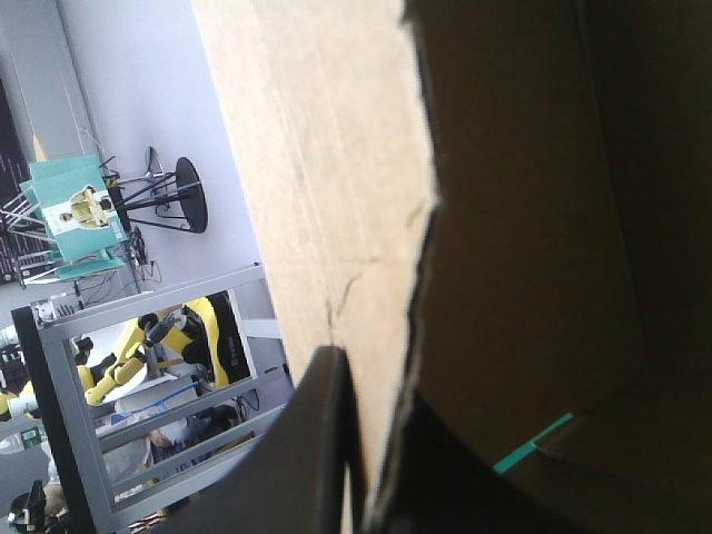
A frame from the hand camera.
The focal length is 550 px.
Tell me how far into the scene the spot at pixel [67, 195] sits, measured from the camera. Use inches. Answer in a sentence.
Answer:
The depth of the spot at pixel [67, 195] is 123.3 inches.
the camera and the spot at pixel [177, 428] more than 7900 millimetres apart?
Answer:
no
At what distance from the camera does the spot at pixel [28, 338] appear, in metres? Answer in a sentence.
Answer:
From the lens, the spot at pixel [28, 338] is about 1.524 metres away.
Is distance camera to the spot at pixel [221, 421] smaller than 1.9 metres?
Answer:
no
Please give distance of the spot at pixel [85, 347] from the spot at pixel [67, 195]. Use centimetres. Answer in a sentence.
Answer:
The spot at pixel [85, 347] and the spot at pixel [67, 195] are 88.1 centimetres apart.
